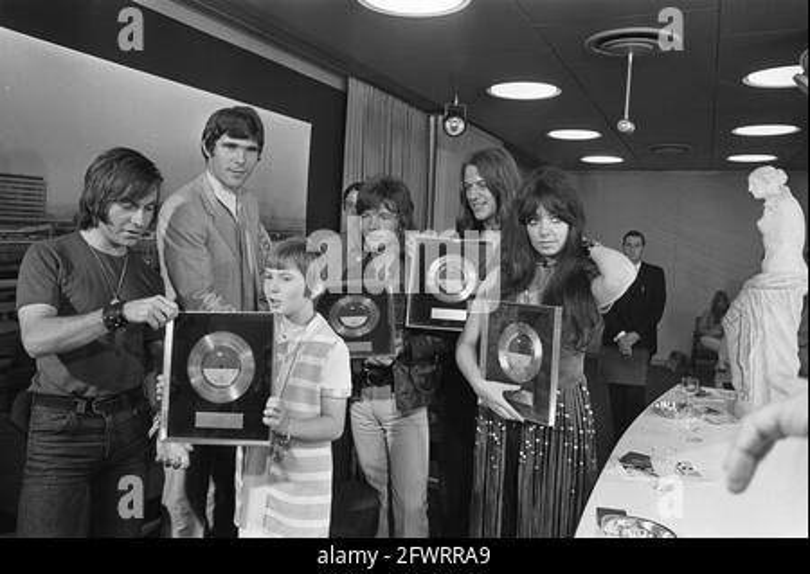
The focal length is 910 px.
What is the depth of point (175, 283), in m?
2.460
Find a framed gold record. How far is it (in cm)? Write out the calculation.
Position in the image: (216, 378)
Opposite edges: (206, 443), (229, 313)
Size in pixels = sqrt((229 - 206)**2 + (443 - 313)**2) = 132 px
Physical size ~ 32.2 cm
Distance = focal length * physical size / size in pixels = 910 * 32.2 / 132 = 222.0 cm
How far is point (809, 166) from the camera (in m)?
1.926
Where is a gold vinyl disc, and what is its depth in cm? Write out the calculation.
Position in the image: (222, 367)
Opposite edges: (218, 403), (224, 331)
Size in pixels = sqrt((224 - 218)**2 + (403 - 331)**2) = 72 px
Physical size ~ 17.6 cm
Distance = focal length * physical size / size in pixels = 910 * 17.6 / 72 = 222.4 cm
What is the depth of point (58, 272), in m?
2.410
